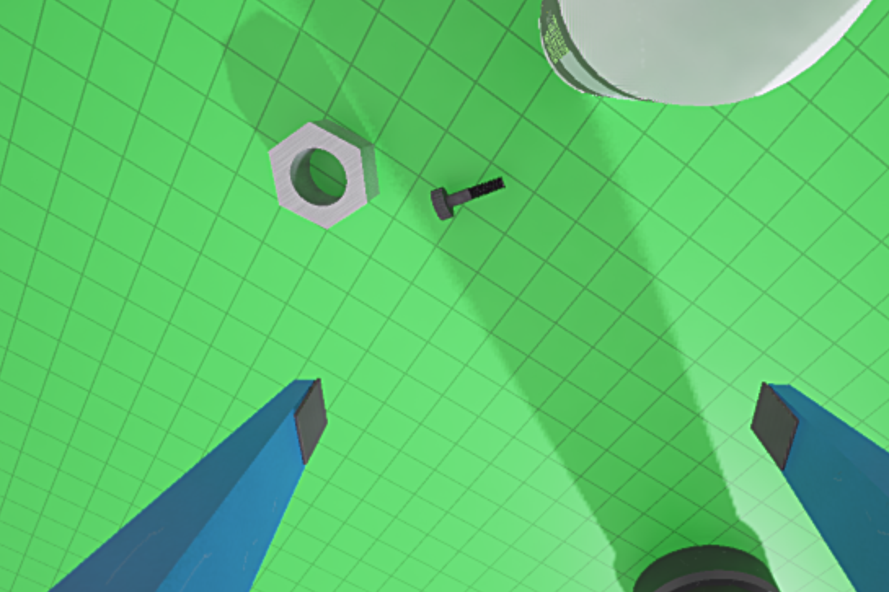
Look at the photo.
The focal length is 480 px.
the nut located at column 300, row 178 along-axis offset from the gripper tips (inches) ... 4.5
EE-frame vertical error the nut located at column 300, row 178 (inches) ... 1.4 up
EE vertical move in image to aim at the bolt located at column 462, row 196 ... up
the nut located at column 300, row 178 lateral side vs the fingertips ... left
